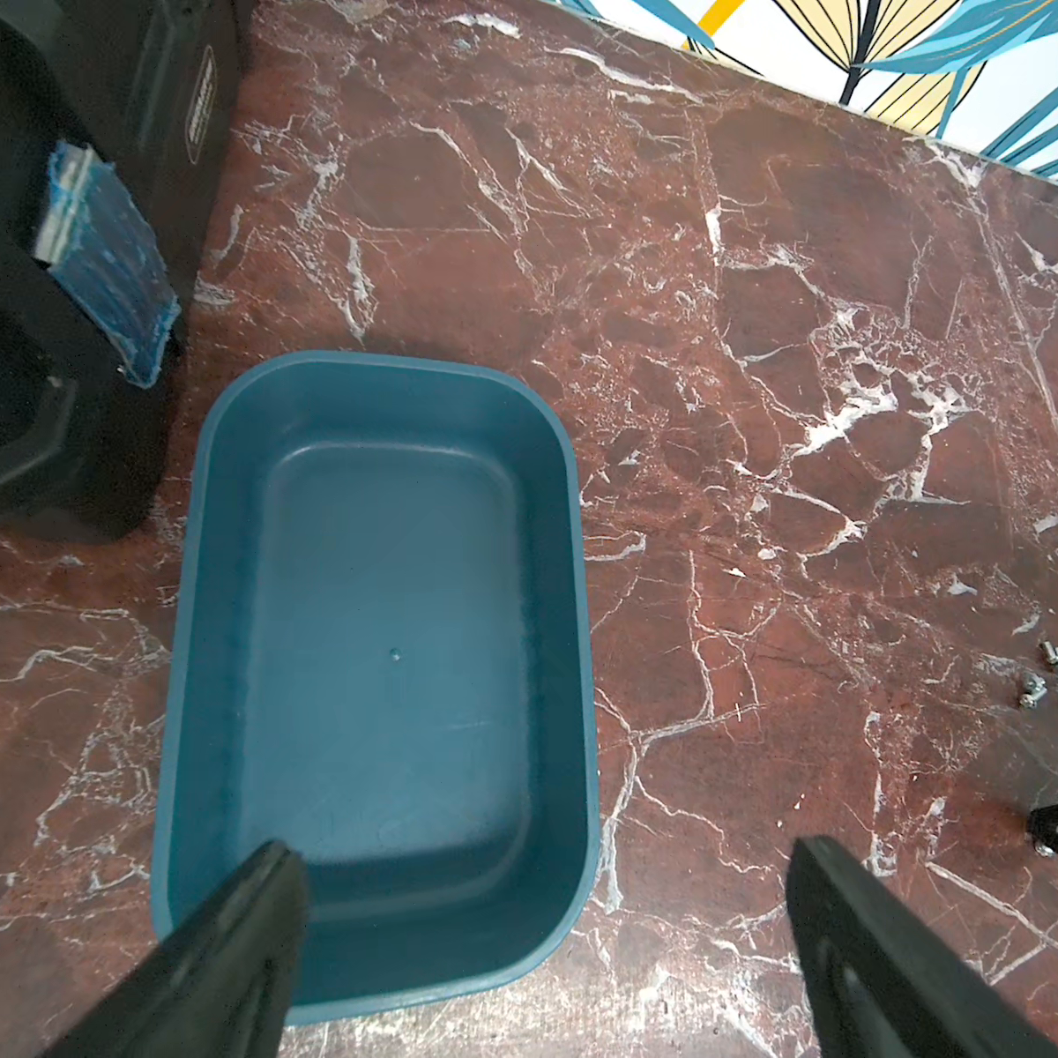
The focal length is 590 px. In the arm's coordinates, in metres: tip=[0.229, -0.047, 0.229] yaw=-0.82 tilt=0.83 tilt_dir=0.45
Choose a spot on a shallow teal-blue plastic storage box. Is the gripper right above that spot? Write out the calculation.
Shallow teal-blue plastic storage box: pixel (379, 640)
Where the gripper would land: (410, 776)
Error right in the picture: about -0.019 m
Error up in the picture: about 0.060 m
Picture right, in the arm's axes = (cos(yaw), sin(yaw)) = (cos(-0.82), sin(-0.82)) = (0.682, -0.731)
Picture up, in the arm's axes = (-sin(yaw), cos(yaw)) = (0.731, 0.682)
Move = error right * picture right + error up * picture up = -0.019 * (0.682, -0.731) + 0.060 * (0.731, 0.682) = (0.031, 0.055) m
Goal = tip + move = (0.229, -0.047) + (0.031, 0.055) = (0.260, 0.008) m
Length of the move = sqrt(0.031^2 + 0.055^2) = 0.063 m
Lined up (within 0.02 m)? 0.063 >= 0.02, so no
